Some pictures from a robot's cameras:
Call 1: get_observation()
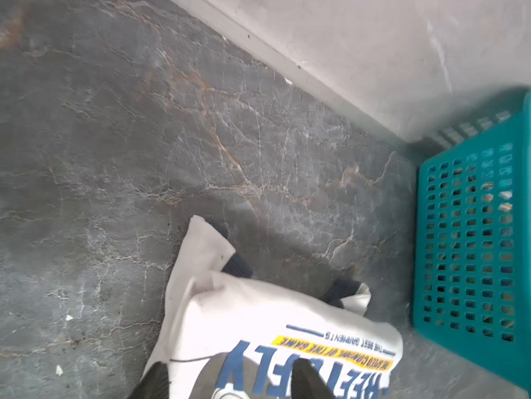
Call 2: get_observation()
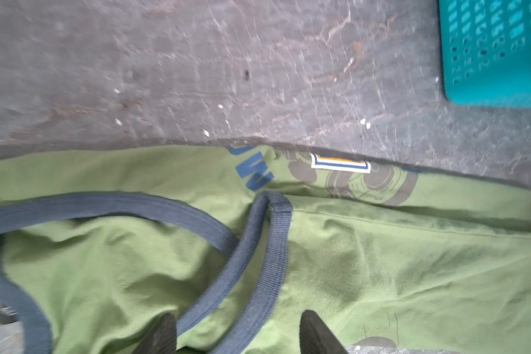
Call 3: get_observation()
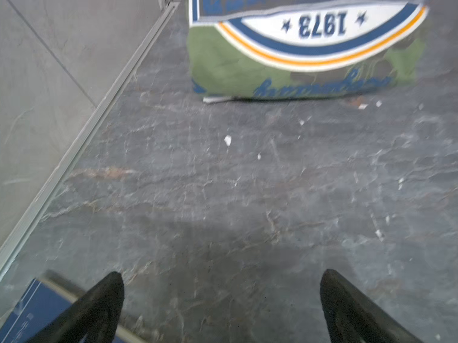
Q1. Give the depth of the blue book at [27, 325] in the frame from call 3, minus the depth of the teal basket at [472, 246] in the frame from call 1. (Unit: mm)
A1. -122 millimetres

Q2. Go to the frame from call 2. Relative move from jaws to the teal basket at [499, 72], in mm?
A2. 235 millimetres to the right; 90 millimetres up; 167 millimetres forward

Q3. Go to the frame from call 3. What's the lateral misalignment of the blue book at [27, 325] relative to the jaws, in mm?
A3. 130 millimetres to the left

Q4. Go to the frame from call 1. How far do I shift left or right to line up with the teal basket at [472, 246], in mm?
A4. 234 millimetres to the right

